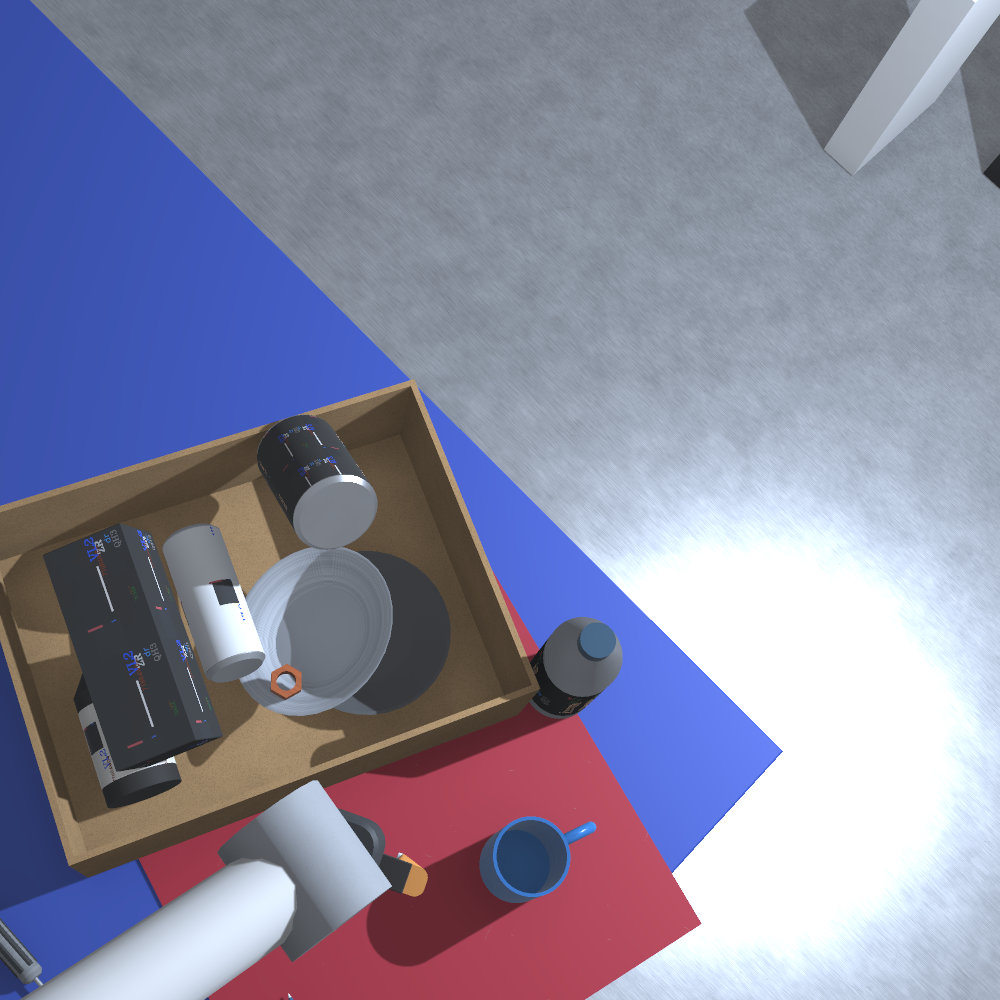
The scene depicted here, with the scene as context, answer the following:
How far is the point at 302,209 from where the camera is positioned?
2269 mm

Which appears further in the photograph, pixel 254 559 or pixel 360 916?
pixel 254 559

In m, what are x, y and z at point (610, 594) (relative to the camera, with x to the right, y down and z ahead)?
(0.106, 0.091, 1.354)

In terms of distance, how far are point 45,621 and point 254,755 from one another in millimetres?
223

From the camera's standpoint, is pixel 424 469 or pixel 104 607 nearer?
pixel 104 607

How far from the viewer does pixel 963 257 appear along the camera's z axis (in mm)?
2430

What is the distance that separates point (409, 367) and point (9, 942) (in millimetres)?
1223

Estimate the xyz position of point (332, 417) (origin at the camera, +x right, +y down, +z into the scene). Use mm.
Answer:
(-150, -74, 1258)

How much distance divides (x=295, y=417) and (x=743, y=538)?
1.130m

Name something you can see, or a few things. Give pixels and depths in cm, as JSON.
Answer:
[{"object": "can", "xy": [213, 603], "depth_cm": 120.5}, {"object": "box", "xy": [132, 646], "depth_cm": 111.4}]

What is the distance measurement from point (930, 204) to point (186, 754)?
1756mm

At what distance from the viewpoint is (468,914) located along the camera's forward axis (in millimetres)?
1234

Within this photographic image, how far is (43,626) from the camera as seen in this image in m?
1.258

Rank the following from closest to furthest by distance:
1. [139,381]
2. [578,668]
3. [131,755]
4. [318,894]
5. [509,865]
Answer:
1. [318,894]
2. [131,755]
3. [578,668]
4. [509,865]
5. [139,381]

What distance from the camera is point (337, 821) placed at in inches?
28.00

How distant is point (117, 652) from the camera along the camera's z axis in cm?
111.5

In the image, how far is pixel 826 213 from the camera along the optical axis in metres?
2.418

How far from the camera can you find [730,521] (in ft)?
7.223
